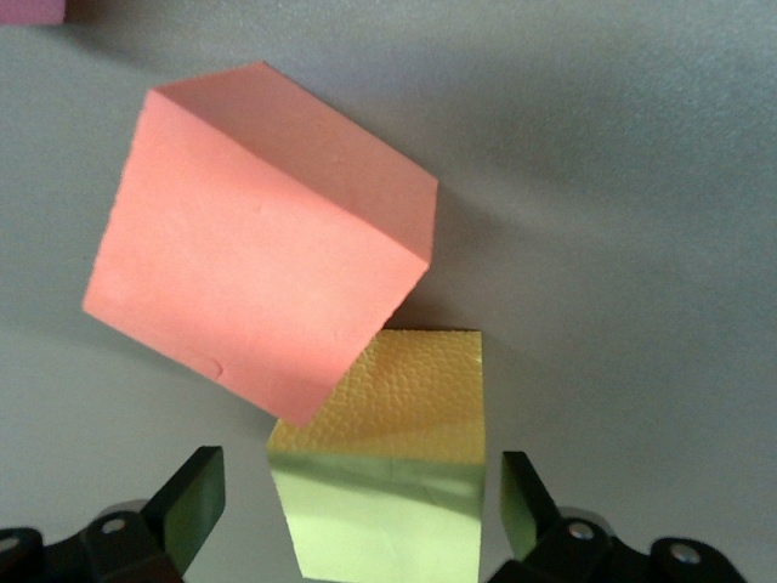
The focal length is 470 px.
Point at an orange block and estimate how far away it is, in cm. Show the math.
Location: (265, 243)
Edges: (127, 162), (395, 308)
Span in pixels = sqrt((395 - 127)^2 + (308 - 162)^2) = 305 px
True span ≈ 6.0 cm
Distance from the camera = focal length * true span / span in pixels = 470 * 6.0 / 305 = 9.2 cm
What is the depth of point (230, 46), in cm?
13.3
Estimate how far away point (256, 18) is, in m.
0.13
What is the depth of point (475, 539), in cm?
13.8
